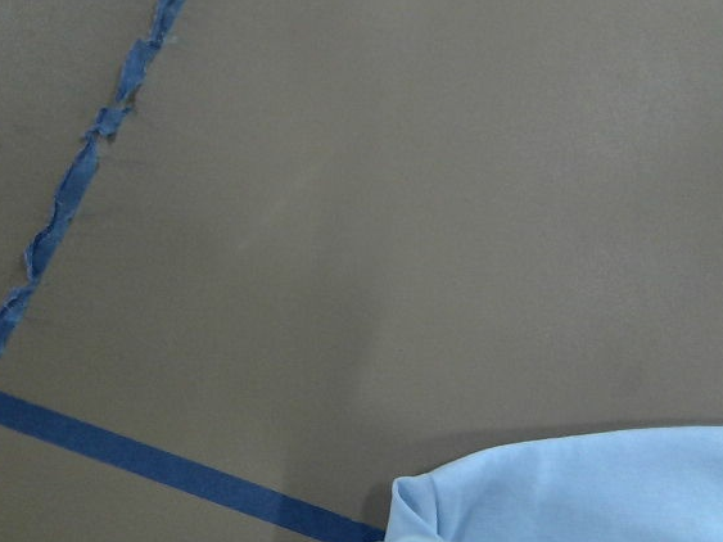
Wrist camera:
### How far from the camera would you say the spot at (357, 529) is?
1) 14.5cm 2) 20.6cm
2

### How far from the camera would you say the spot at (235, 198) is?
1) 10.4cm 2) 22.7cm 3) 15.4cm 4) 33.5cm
2

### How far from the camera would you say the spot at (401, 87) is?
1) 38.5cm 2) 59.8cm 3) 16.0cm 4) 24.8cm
4

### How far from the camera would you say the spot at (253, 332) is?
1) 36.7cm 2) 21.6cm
2

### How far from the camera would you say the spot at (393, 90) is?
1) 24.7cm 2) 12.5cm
1

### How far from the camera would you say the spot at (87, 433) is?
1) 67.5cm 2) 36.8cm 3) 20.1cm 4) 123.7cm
3

